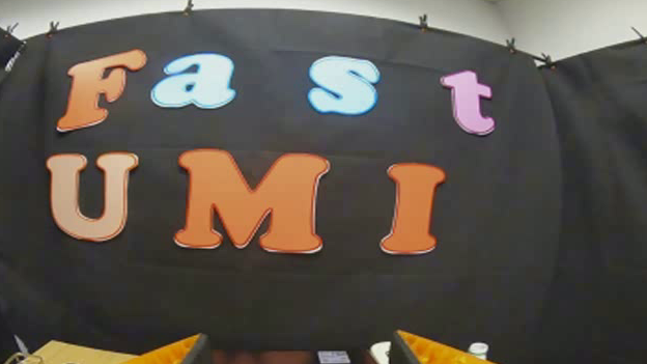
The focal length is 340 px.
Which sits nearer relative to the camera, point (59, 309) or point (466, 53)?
point (59, 309)

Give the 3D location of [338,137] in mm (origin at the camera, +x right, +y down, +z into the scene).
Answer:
(38, -126, 828)

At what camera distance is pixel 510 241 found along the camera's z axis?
88.8cm

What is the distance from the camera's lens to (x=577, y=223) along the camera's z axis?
34.44 inches

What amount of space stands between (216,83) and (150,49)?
24.1 cm

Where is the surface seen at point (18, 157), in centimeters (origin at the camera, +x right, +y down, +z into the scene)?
(-84.8, -12.0, 66.6)

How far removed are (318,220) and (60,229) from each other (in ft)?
2.245

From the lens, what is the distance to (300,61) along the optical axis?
833 mm

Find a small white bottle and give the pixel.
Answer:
(478, 350)

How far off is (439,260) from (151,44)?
3.372 feet

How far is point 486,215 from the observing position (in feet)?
2.887

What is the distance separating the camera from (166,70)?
2.543ft

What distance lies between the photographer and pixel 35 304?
645 mm

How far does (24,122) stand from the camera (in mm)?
676

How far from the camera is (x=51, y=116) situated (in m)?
0.707

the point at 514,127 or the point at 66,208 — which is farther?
the point at 514,127

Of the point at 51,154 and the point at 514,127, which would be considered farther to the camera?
the point at 514,127

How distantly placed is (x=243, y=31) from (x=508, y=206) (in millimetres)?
929
